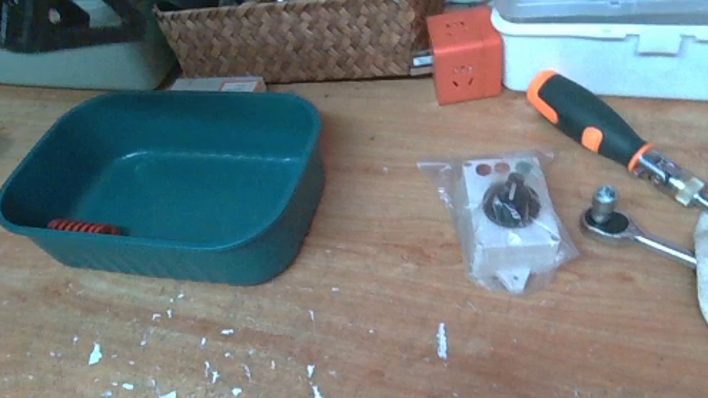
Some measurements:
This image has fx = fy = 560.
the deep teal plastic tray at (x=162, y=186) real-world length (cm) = 25.0
